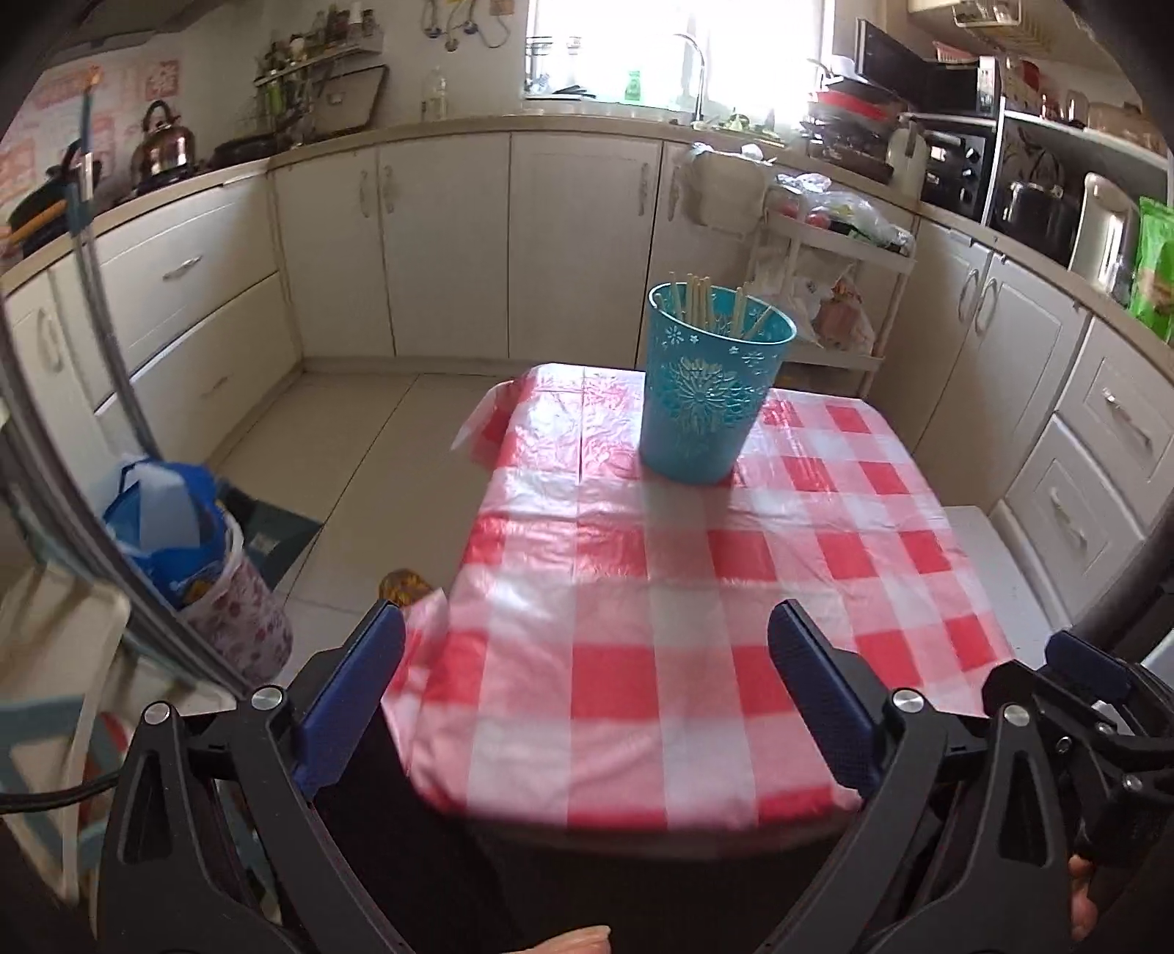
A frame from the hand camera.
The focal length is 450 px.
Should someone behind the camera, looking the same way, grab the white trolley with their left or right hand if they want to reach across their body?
left
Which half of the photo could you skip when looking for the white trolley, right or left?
left
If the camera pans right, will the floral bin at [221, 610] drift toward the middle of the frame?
no
